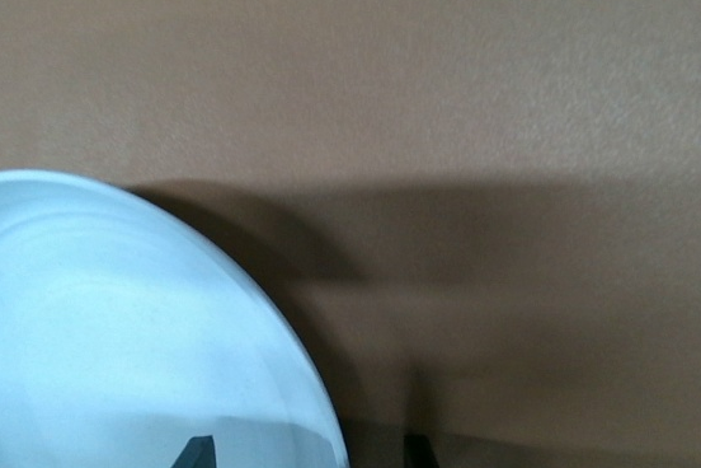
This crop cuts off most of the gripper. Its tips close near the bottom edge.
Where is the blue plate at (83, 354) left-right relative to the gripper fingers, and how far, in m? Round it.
left by 0.09
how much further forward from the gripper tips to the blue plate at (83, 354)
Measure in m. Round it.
0.03
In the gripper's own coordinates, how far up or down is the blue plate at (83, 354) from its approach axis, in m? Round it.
up by 0.03
